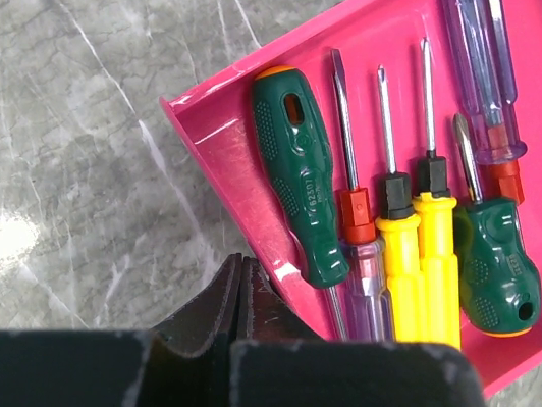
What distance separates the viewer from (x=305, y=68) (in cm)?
16.6

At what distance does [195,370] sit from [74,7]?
0.777ft

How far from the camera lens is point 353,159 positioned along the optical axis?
0.557 ft

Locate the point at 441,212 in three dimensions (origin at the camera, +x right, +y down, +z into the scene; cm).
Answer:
(7.4, 0.4, 17.4)

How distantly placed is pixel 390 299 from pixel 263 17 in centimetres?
20.2

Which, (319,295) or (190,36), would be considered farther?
(190,36)

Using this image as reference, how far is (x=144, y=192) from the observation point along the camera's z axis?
232 millimetres

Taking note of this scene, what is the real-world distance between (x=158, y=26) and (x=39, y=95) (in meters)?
0.080

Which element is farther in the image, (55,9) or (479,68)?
(55,9)

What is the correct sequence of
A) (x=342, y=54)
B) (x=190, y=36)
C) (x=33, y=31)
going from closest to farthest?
(x=342, y=54) → (x=33, y=31) → (x=190, y=36)

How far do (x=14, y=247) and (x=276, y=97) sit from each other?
0.157 metres

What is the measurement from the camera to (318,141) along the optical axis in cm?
15.1

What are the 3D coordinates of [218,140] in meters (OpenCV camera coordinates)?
(-0.022, -0.026, 0.166)

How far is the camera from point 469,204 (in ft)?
0.609

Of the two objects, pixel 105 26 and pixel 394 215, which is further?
pixel 105 26

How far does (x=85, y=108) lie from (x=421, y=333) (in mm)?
207

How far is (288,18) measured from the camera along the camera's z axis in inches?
11.10

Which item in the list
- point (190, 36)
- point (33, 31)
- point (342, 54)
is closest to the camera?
point (342, 54)

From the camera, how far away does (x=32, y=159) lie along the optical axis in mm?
206

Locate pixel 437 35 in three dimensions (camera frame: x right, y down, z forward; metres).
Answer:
(0.073, -0.073, 0.177)

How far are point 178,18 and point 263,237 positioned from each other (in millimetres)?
155

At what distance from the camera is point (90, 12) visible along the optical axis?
222 mm

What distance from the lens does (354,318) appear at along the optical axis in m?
0.176
